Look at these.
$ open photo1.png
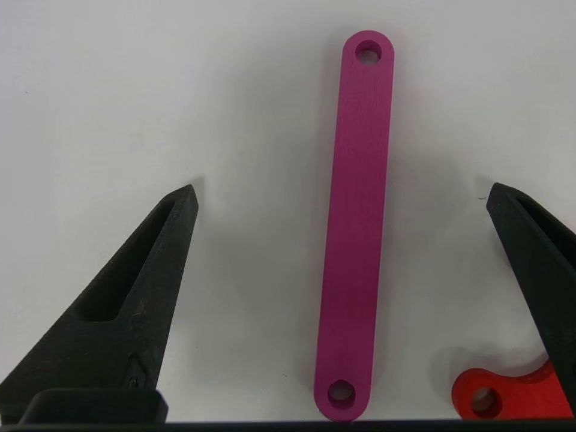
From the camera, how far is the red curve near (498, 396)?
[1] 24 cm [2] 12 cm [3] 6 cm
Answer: 2
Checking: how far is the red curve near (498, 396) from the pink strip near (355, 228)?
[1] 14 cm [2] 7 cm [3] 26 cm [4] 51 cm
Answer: 2
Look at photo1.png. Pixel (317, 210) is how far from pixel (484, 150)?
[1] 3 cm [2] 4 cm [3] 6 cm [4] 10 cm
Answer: 3
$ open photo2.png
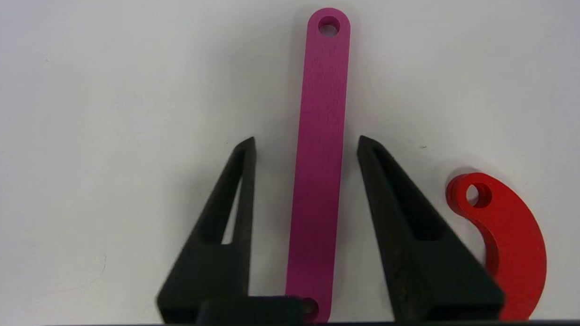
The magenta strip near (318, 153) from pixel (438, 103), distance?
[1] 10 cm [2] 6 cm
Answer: 2
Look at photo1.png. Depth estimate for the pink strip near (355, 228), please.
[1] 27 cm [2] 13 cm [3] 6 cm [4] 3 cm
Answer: 2
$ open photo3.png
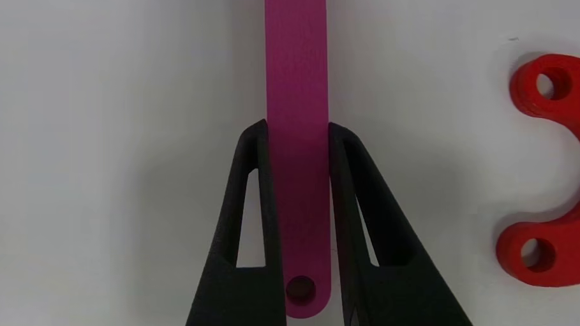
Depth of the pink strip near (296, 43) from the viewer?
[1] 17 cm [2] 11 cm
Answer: 2
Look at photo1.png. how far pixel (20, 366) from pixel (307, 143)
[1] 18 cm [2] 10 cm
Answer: 2
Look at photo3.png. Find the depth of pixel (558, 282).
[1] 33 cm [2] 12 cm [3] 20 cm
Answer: 2
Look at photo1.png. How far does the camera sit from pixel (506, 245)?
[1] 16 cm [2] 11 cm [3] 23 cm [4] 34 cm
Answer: 2
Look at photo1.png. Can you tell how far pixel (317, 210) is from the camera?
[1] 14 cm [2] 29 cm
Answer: 1
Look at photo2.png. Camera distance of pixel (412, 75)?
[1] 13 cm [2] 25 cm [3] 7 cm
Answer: 1
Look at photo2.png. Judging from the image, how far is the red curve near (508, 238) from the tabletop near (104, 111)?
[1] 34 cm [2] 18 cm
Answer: 2
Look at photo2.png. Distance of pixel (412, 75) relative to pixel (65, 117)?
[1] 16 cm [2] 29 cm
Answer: 1
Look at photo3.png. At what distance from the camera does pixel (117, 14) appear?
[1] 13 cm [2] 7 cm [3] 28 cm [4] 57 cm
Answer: 1
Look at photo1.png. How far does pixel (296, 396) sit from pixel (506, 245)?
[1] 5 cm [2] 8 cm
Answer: 2
